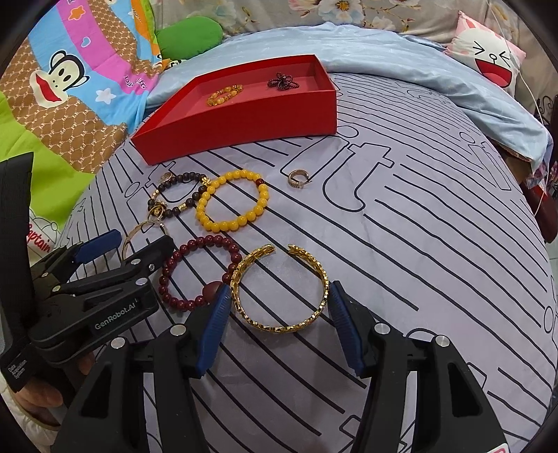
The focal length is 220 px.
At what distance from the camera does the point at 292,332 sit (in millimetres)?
115

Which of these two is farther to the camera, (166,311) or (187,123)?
(187,123)

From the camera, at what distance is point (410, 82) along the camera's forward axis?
0.960 ft

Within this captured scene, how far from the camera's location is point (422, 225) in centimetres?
13.4

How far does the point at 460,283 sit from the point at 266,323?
133mm

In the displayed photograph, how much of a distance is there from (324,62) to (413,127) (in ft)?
0.771

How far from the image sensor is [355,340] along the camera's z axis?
72 millimetres

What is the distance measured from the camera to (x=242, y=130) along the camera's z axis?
0.659 feet

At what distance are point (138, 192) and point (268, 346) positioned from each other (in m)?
0.223

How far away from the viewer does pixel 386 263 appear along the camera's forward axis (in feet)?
0.414

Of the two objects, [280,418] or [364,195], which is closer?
[280,418]

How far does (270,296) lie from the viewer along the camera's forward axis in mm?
129

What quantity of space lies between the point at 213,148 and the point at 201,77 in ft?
0.831

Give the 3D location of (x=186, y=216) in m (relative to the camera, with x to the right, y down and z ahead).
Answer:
(-0.083, -0.016, 0.178)

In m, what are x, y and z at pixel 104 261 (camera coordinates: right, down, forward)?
(-0.184, 0.029, 0.170)

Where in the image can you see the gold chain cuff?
(283, 289)

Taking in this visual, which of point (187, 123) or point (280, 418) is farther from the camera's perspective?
point (187, 123)

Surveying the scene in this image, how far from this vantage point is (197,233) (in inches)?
6.53
